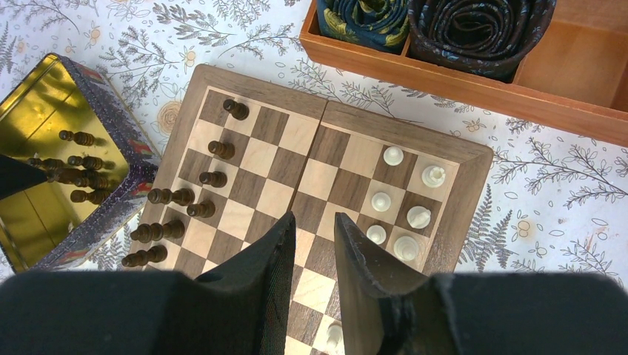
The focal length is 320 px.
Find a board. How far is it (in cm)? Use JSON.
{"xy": [308, 169], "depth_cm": 28.2}
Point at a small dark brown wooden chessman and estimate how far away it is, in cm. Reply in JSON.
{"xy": [234, 107], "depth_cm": 27.9}
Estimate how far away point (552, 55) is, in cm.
26.5
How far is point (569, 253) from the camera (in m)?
0.255
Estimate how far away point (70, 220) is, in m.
0.368
